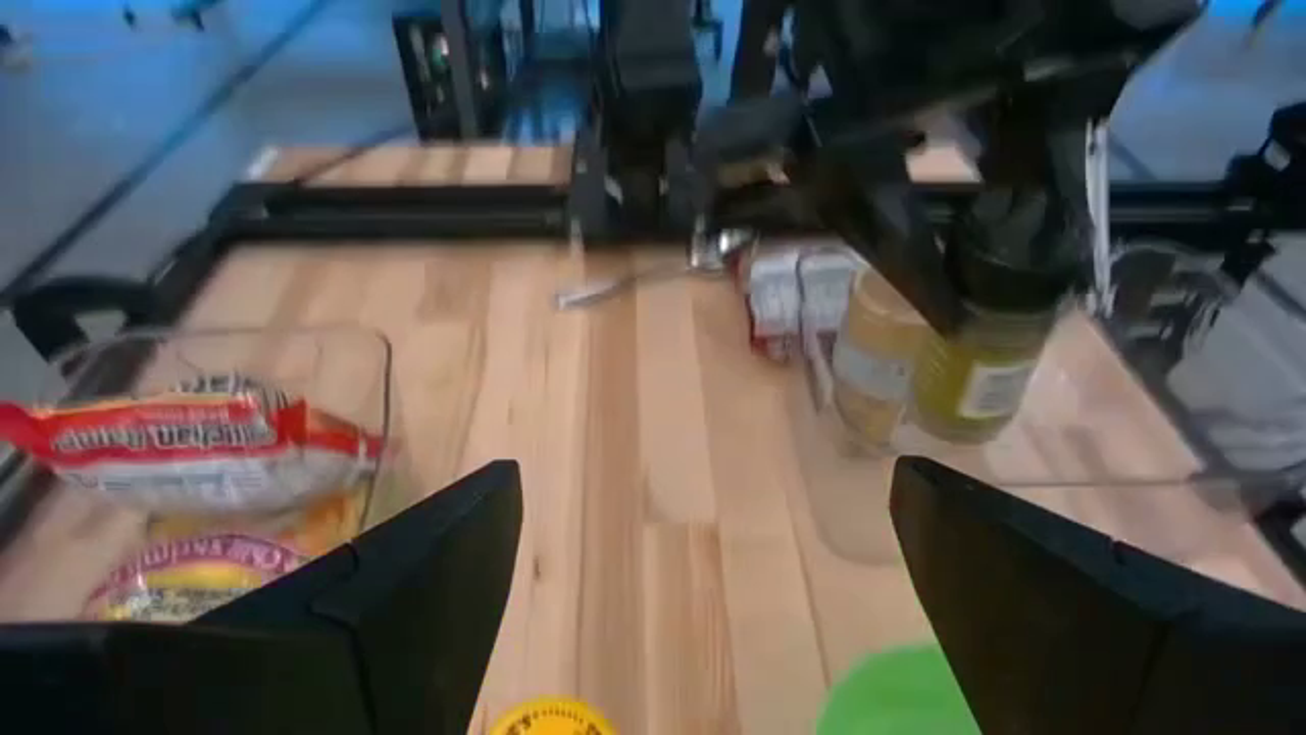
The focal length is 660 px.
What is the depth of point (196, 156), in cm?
254.1
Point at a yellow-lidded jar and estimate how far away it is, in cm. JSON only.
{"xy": [882, 329], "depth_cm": 37.0}
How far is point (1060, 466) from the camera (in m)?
0.425
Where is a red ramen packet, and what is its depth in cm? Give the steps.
Location: (211, 448)
Opposite edges: (191, 380), (191, 511)
Span in pixels = 511 - 380 = 131 px
Real span ~ 6.0 cm
Depth = focal length * real span / span in pixels = 660 * 6.0 / 131 = 30.2 cm
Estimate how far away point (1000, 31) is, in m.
0.225
